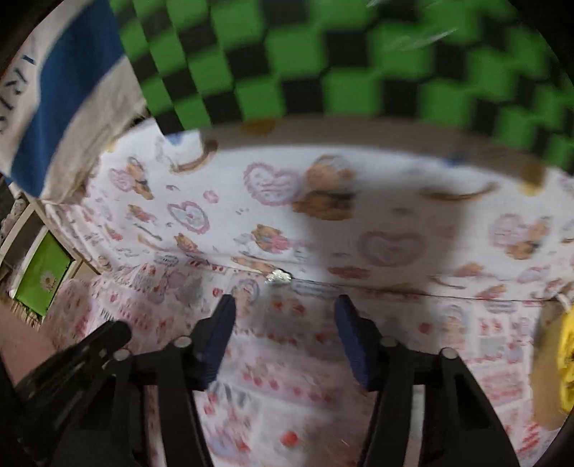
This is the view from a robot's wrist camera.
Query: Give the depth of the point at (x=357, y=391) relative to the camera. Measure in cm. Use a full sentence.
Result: The camera sees the point at (x=357, y=391) at a depth of 12cm.
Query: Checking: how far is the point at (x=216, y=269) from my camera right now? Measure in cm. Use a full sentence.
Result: The distance from the camera to the point at (x=216, y=269) is 20cm.
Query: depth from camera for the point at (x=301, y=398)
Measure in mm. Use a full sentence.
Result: Along the camera's viewing axis, the point at (x=301, y=398) is 118mm out.
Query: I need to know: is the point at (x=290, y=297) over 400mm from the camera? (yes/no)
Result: no
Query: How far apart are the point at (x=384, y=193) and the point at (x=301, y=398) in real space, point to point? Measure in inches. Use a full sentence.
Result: Measured in 3D, the distance from the point at (x=384, y=193) to the point at (x=301, y=398) is 5in.
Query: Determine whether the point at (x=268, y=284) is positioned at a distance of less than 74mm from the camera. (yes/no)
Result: no
